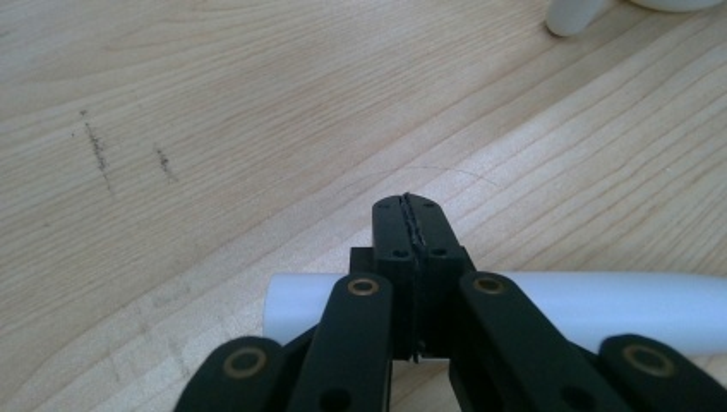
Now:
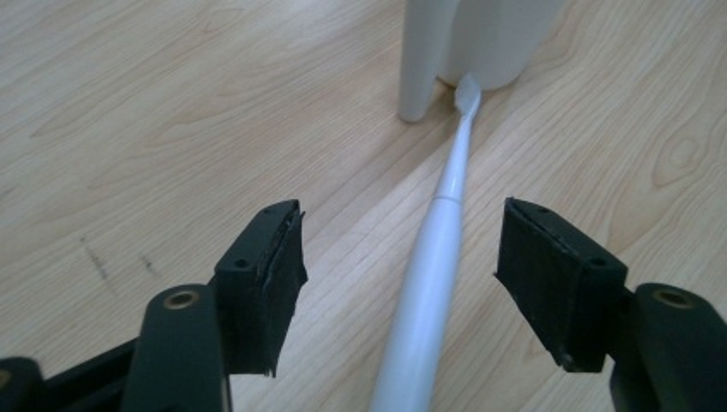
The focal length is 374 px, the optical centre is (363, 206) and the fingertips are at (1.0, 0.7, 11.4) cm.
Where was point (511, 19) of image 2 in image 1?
out of view
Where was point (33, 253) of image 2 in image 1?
[16, 118]
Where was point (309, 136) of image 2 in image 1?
[413, 32]
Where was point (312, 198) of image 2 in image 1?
[409, 113]
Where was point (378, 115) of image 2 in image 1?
[513, 22]
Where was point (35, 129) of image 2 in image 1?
out of view
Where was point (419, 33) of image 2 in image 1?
out of view
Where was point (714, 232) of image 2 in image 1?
out of view
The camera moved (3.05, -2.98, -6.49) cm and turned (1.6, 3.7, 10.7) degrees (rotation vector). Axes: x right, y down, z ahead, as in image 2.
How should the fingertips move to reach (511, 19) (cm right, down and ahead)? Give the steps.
Match in image 1: out of view, so can't triangulate
Depth by eye ≈ 18.6 cm
Right of the camera = (x − centre x) × depth ÷ focal length = (511 − 363) × 18.6 ÷ 374 = 7.4 cm
Down from the camera = (y − centre y) × depth ÷ focal length = (19 − 206) × 18.6 ÷ 374 = -9.3 cm
From the fingertips = (right, down, depth) − fingertips = (7.4, -9.3, 18.6) − (1.0, 0.7, 11.4) = (6.4, -10.0, 7.2) cm
Between the fingers? no
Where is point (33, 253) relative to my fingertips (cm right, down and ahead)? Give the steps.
Match in image 1: (16, 118)
Lens distortion: small
Corrected for the turn = (16, 118) rotated by (-1.6, -3.7, -10.7) degrees = (-41, 196)
Parallax in x = -41 − 33 = -74 px
Pixels from centre = -41 − 363 = -404 px
Depth = (focal length × move right − pixels from centre × move ahead) ÷ parallax = (374 × 3.05 − (-404) × (-6.49)) ÷ (-74) = (1140.7 − 2621.96) ÷ (-74) = -1481.26 ÷ (-74) = 20.0 cm
Right of the camera ≈ -17.9 cm
Down from the camera ≈ 2.5 cm
From the fingertips = (right, down, depth) − fingertips = (-17.9, 2.5, 20.0) − (1.0, 0.7, 11.4) = (-18.9, 1.8, 8.6) cm
Between the fingers? no
